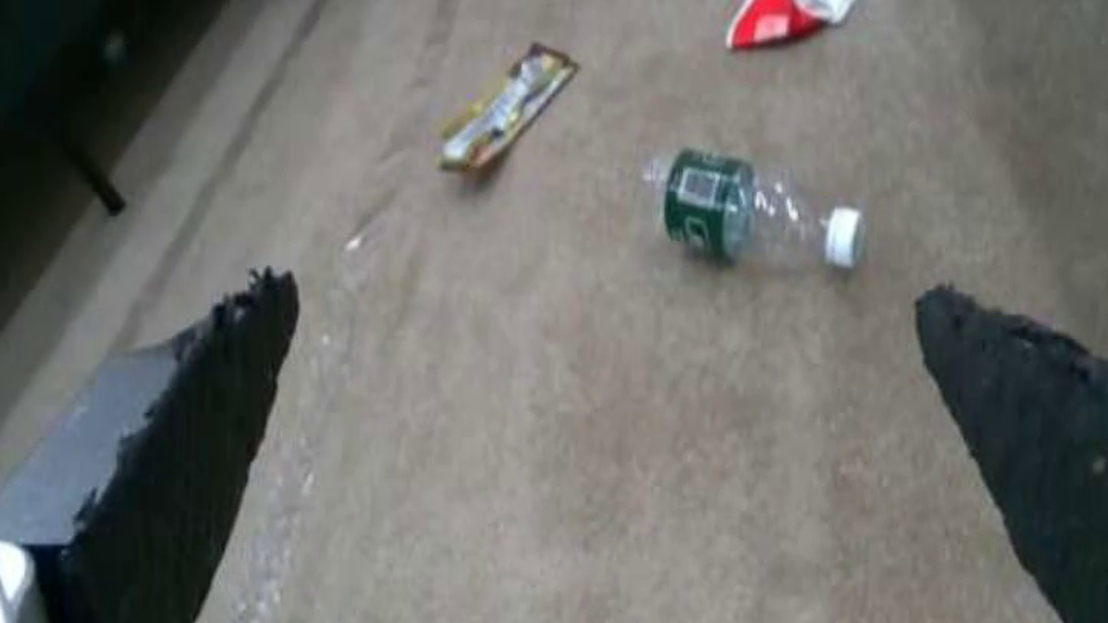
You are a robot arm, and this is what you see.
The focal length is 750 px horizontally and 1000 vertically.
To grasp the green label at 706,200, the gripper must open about 67 mm.
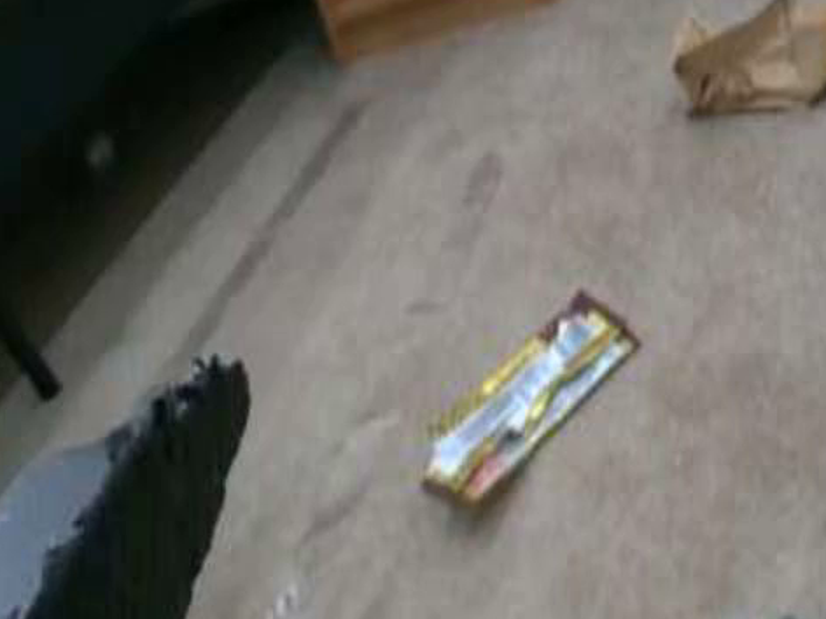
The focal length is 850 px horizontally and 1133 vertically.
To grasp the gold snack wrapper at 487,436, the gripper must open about 66 mm.
